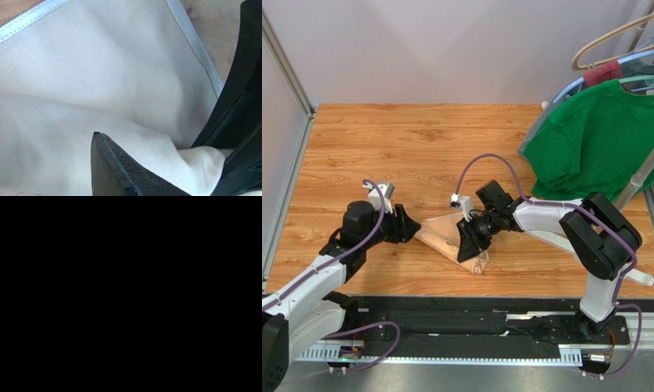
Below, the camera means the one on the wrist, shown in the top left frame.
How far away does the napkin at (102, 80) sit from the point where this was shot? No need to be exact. 26 centimetres
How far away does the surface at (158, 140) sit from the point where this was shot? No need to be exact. 24 centimetres
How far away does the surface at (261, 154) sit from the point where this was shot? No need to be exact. 24 centimetres
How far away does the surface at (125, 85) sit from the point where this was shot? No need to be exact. 27 centimetres
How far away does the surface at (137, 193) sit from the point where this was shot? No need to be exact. 9 centimetres
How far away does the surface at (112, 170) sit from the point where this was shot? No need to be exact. 11 centimetres
